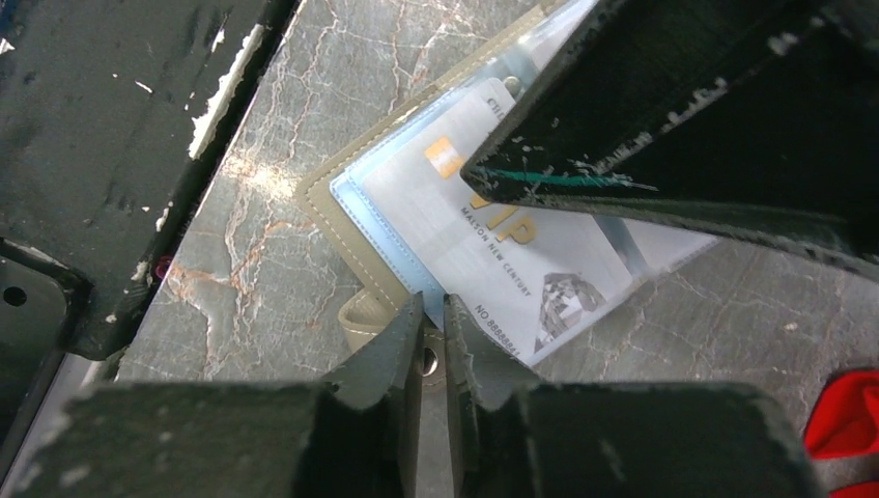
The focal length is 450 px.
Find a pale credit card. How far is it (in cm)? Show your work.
Pixel: (526, 259)
Endpoints: (425, 127), (585, 327)
Apparent span = √((585 - 425)² + (327 - 127)²) = 256 px
True span ≈ 8.9 cm
Depth = focal length · true span / apparent span = 450 · 8.9 / 256 = 15.6 cm
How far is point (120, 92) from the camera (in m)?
0.136
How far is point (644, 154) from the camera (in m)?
0.093
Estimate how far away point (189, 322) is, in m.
0.153
